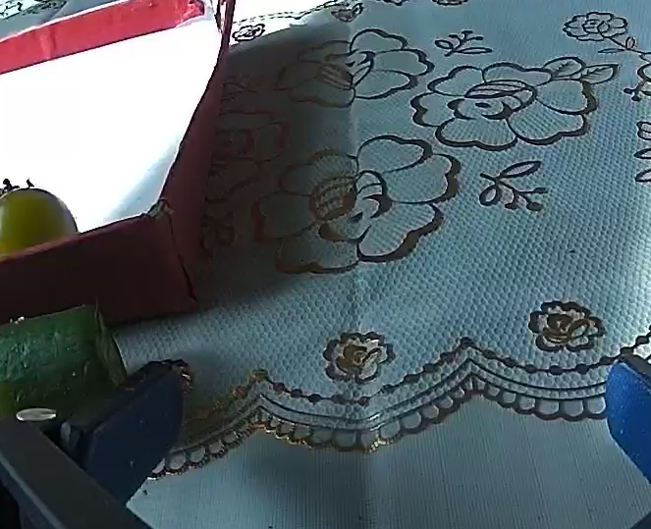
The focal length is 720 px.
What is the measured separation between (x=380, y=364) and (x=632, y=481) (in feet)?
0.219

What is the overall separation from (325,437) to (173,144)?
0.158 metres

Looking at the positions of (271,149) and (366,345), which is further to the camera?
(271,149)

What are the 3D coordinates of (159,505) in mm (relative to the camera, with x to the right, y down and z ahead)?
(-39, 56, 160)

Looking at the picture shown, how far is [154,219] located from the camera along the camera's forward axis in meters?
0.188

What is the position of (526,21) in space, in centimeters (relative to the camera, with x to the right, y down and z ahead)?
(8.9, -10.9, 30.8)

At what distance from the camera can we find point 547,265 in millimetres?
191

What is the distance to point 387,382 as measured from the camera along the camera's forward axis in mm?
173

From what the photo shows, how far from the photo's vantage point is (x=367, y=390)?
0.173 meters

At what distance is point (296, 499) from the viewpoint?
0.154 metres

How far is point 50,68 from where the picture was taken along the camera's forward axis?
1.124 feet

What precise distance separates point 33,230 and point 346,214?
0.314ft

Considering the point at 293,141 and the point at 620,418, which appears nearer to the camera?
the point at 620,418

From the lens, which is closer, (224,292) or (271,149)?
(224,292)

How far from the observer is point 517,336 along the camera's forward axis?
17.5 cm

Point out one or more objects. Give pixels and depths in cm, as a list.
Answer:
- tomato [27,222]: 20.9 cm
- box [88,274]: 19.2 cm

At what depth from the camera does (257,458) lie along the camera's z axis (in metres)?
0.165

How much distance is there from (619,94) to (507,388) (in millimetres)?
134
